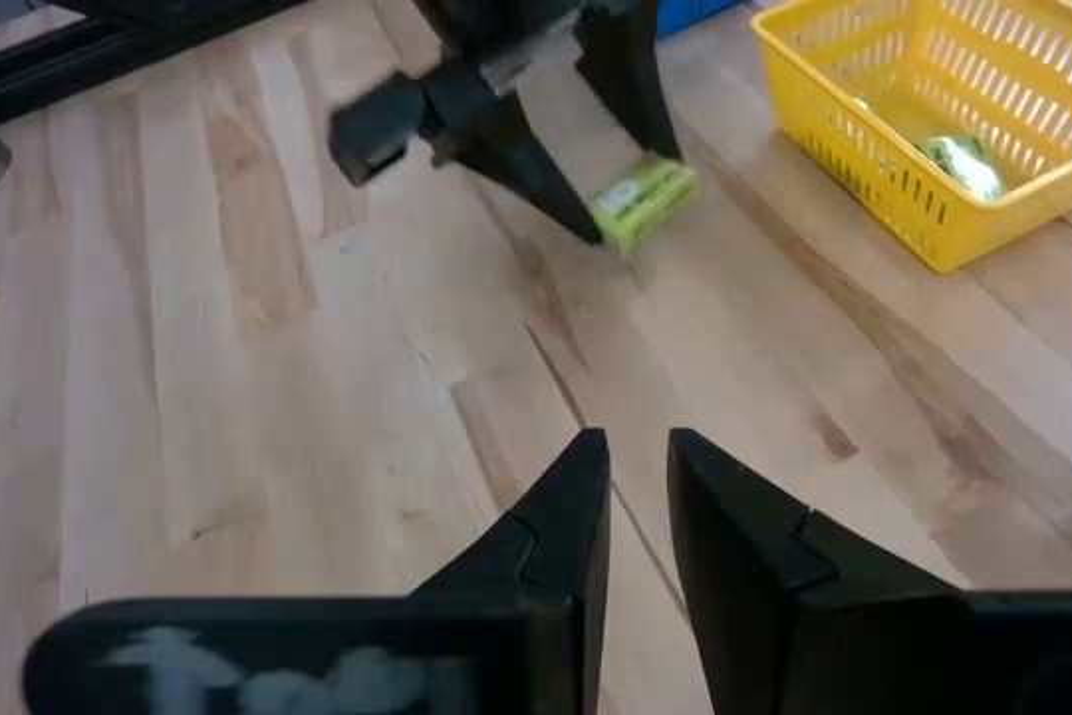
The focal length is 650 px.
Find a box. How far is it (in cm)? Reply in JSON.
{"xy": [642, 203], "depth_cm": 29.5}
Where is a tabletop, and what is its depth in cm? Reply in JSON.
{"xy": [257, 398], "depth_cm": 30.0}
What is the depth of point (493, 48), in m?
0.248
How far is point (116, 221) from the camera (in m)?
0.394
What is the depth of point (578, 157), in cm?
35.6
